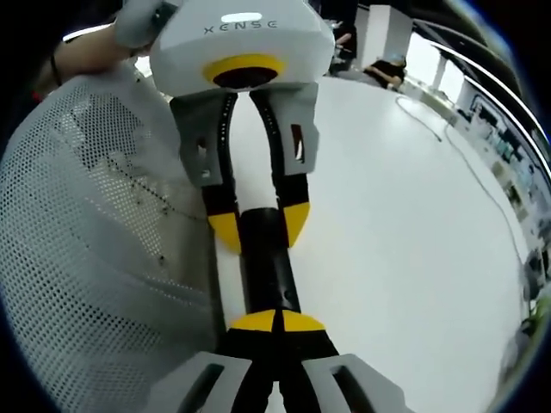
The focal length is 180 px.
distance camera to the spot at (250, 122) = 0.30 m
depth at the spot at (207, 121) = 0.10 m
depth to the spot at (388, 220) = 0.19 m
front-most of the spot at (377, 82), the spot at (399, 185) = the spot at (399, 185)
camera range to the spot at (242, 151) = 0.25 m
sensor-to-spot at (319, 180) distance = 0.22 m
